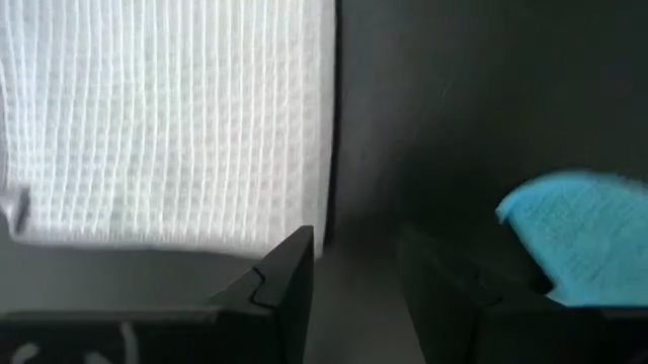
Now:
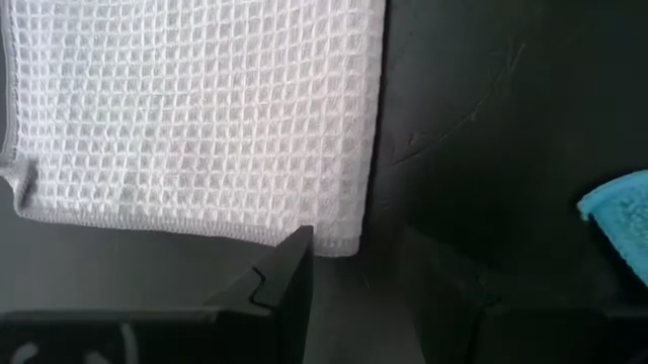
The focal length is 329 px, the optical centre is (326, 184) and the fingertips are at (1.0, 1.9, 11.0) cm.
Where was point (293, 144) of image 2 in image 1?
[264, 164]
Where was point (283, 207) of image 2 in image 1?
[255, 222]
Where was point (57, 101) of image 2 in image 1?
[44, 132]
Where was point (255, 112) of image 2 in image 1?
[228, 139]
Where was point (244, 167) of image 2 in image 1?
[220, 188]
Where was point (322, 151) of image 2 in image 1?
[289, 170]
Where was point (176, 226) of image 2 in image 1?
[163, 242]
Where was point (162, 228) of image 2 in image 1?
[150, 244]
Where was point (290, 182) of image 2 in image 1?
[260, 200]
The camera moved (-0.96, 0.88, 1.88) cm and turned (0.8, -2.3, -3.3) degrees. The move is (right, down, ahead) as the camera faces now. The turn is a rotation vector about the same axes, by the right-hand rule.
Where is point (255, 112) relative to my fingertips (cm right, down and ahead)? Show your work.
Match in image 1: (228, 139)
Lens distortion: small
With the camera's turn undone = (228, 139) rotated by (-0.8, 2.3, 3.3) degrees = (245, 139)
Disparity in y = 139 - 112 = 27 px
Pixels from centre = 139 - 184 = -45 px
Depth = (focal length * move down - pixels from centre * move ahead) / disparity = (329 * 0.88 - (-45) * 1.88) / 27 = (289.52 - (-84.6)) / 27 = 374.12 / 27 = 13.9 cm
Right of the camera = (x - centre x) * depth / focal length = (255 - 326) * 13.9 / 329 = -3.0 cm
Down from the camera = (y - centre y) * depth / focal length = (112 - 184) * 13.9 / 329 = -3.0 cm
Offset = (right, down, depth) - fingertips = (-3.0, -3.0, 13.9) - (1.0, 1.9, 11.0) = (-4.0, -4.9, 2.9) cm
Between the fingers? no
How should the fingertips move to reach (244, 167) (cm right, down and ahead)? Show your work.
Match in image 1: (220, 188)
Lens distortion: small
With the camera's turn undone = (220, 188) rotated by (-0.8, 2.3, 3.3) degrees = (234, 187)
Disparity in y = 187 - 167 = 20 px
Pixels from centre = 187 - 184 = 3 px
Depth = (focal length * move down - pixels from centre * move ahead) / disparity = (329 * 0.88 - 3 * 1.88) / 20 = (289.52 - 5.64) / 20 = 283.88 / 20 = 14.2 cm
Right of the camera = (x - centre x) * depth / focal length = (244 - 326) * 14.2 / 329 = -3.5 cm
Down from the camera = (y - centre y) * depth / focal length = (167 - 184) * 14.2 / 329 = -0.7 cm
Offset = (right, down, depth) - fingertips = (-3.5, -0.7, 14.2) - (1.0, 1.9, 11.0) = (-4.5, -2.6, 3.2) cm
Between the fingers? no
